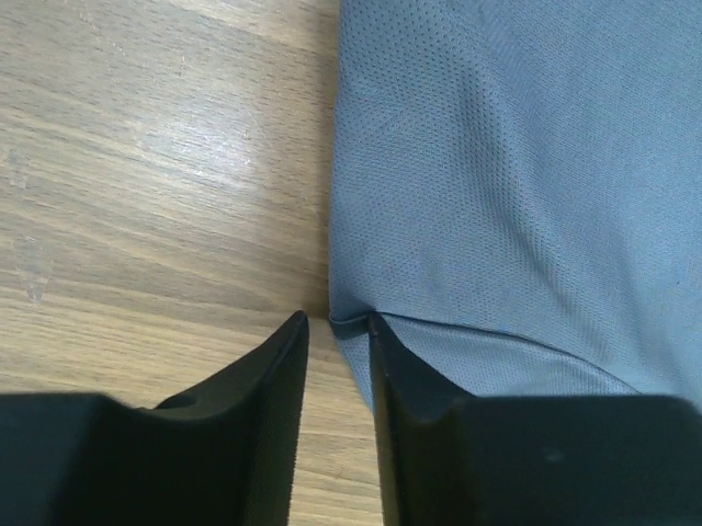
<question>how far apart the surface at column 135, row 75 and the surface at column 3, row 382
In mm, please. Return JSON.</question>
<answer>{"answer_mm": 129}</answer>
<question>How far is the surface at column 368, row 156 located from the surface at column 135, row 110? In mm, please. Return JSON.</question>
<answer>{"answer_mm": 65}</answer>
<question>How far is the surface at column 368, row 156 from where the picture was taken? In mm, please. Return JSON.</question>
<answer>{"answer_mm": 124}</answer>
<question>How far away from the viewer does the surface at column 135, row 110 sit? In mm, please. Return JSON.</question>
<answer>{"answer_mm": 116}</answer>
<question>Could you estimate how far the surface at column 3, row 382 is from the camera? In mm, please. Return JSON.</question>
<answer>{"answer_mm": 160}</answer>
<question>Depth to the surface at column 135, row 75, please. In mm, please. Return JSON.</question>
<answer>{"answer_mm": 111}</answer>
